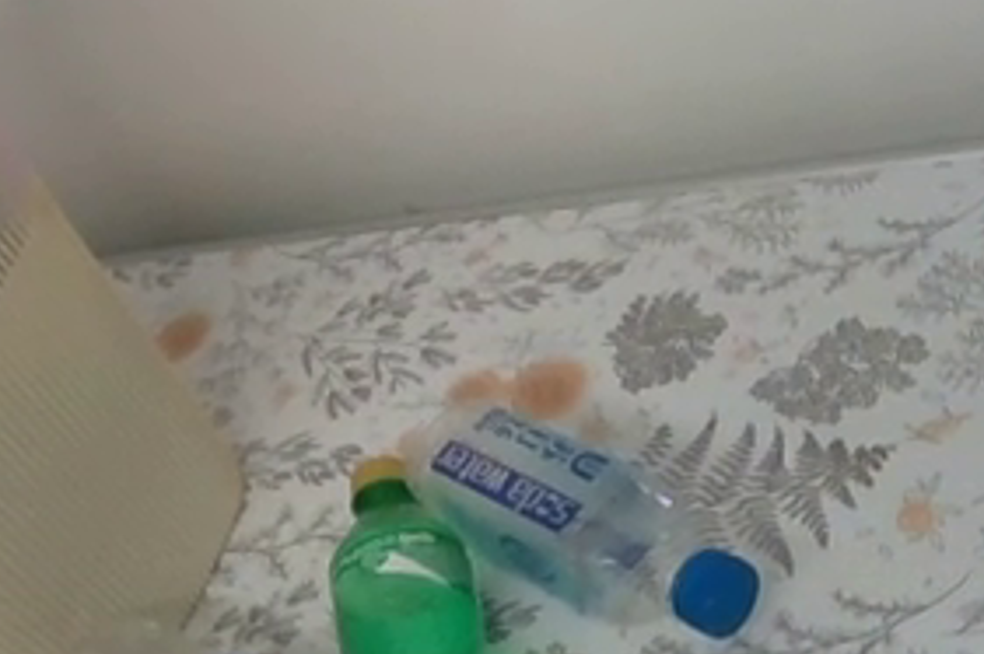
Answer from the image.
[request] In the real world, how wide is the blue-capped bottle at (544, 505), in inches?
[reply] Approx. 2.5 inches.
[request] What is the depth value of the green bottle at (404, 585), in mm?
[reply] Approx. 559 millimeters.
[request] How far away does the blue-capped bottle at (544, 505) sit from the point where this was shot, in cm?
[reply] Approx. 55.3 centimeters.
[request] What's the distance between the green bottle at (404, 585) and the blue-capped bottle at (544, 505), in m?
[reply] Approx. 0.065 meters.
